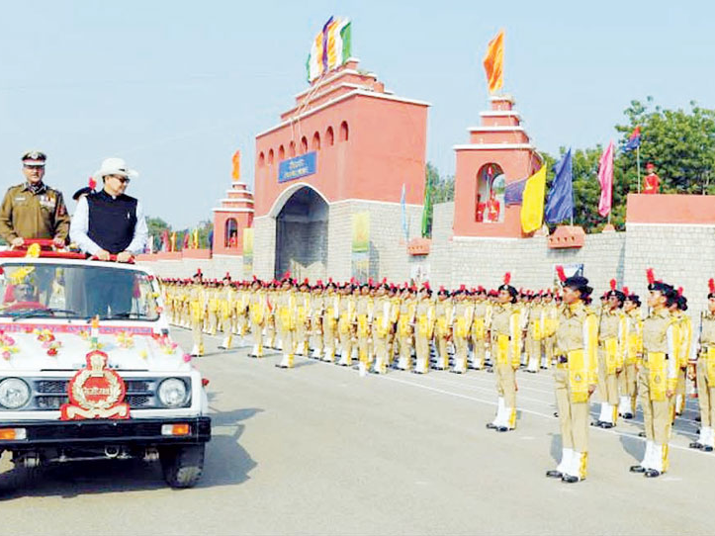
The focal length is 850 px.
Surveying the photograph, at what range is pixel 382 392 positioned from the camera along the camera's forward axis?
1430 centimetres

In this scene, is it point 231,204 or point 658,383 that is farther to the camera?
point 231,204

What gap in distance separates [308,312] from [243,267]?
2510 centimetres

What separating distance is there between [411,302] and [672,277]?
693 centimetres

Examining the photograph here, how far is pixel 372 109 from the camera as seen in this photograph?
34.2 metres

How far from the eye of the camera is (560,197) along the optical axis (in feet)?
86.6

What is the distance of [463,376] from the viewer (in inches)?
692

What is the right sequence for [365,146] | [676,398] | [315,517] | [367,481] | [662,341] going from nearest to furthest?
1. [315,517]
2. [367,481]
3. [662,341]
4. [676,398]
5. [365,146]

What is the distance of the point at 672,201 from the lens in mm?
21304

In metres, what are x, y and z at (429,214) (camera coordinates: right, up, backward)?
(2.96, 2.21, -34.82)

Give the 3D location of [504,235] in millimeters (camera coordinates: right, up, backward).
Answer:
(4762, 1039, -27451)

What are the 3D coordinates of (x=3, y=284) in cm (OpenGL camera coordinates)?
(-305, -14, -730)

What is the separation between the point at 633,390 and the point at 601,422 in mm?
1246

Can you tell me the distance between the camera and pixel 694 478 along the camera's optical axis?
26.9ft

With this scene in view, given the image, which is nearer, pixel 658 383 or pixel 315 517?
pixel 315 517

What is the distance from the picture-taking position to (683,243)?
21.2 m

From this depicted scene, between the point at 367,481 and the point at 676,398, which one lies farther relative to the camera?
the point at 676,398

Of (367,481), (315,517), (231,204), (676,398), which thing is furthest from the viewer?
(231,204)

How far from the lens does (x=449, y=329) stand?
1897 centimetres

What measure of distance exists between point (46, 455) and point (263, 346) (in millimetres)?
17462

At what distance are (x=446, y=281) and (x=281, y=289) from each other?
9.84 meters

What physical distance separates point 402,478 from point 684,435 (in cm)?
510

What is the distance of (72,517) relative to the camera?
600 cm
